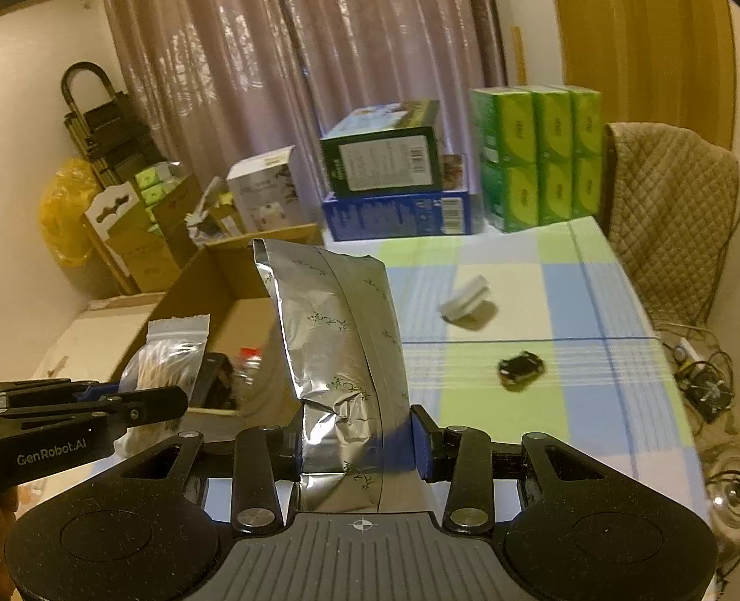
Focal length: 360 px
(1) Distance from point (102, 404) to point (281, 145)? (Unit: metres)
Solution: 1.764 m.
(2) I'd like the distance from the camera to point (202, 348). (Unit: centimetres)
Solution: 18.6 cm.
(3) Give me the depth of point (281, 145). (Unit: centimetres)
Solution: 165.7 cm.
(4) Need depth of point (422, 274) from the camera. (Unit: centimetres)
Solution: 60.0 cm.
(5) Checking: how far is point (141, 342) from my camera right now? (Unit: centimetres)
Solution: 41.1 cm.
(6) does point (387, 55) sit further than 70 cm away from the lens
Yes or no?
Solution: Yes.
